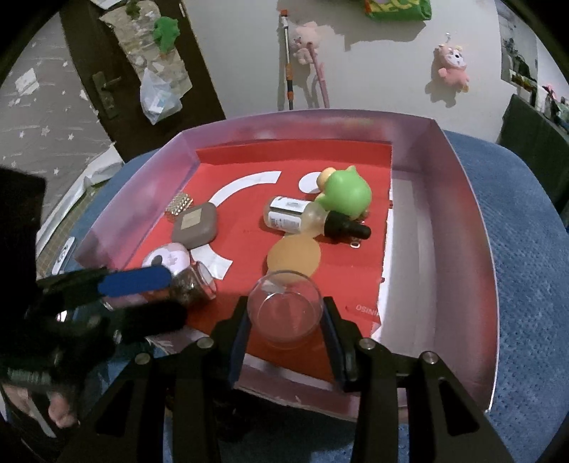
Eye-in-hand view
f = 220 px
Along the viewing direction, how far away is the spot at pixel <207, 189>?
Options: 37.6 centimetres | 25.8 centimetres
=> 25.8 centimetres
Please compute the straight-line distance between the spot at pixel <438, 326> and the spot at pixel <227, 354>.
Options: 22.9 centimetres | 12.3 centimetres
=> 12.3 centimetres
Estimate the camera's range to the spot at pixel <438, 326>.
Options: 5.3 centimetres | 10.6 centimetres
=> 10.6 centimetres
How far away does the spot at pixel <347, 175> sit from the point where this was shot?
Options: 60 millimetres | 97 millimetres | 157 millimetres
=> 157 millimetres
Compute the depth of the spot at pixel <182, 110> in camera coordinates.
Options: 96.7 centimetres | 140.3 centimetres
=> 96.7 centimetres
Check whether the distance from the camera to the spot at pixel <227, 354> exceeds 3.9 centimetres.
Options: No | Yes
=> Yes
